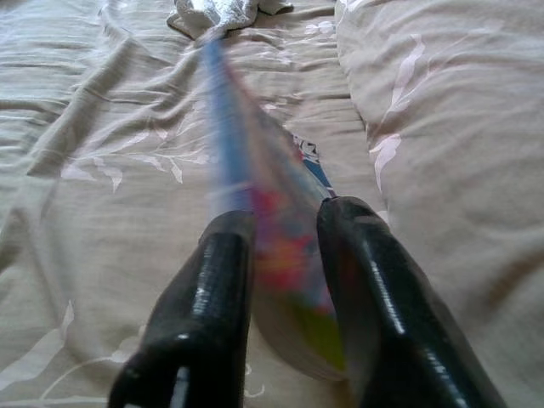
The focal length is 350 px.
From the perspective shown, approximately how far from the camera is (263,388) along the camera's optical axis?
19.3cm

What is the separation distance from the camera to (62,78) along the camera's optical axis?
0.414 m

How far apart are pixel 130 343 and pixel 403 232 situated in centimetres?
19.0

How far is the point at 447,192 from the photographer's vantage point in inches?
8.19

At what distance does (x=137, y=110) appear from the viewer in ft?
1.203

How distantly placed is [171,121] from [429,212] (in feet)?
0.877

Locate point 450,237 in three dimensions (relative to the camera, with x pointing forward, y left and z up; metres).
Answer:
(0.197, -0.105, -0.021)

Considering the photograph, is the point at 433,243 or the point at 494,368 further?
the point at 433,243

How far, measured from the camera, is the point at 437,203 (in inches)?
8.32

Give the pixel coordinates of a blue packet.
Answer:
(256,170)

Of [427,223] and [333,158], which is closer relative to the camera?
[427,223]

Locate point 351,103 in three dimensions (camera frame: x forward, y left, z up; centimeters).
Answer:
(36.1, -8.7, 10.6)

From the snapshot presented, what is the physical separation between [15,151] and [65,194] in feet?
0.314

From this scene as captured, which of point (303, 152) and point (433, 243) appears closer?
point (433, 243)

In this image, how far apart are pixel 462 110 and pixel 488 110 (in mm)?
15

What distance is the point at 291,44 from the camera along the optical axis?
454 millimetres

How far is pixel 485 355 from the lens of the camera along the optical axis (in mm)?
166

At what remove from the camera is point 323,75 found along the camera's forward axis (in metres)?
0.405
